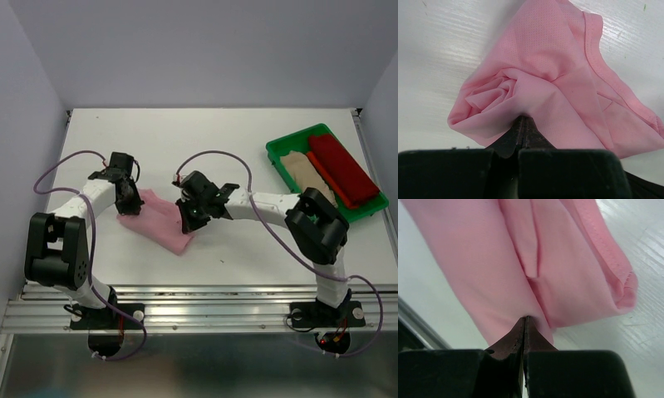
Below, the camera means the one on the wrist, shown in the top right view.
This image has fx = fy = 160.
Measure the sideways offset of the pink shirt at [564, 82] from the jaws. I need it in centimeters. 3.7 centimetres right
Quick one: depth of the pink shirt at [564, 82] (centimeters)? 15.5 centimetres
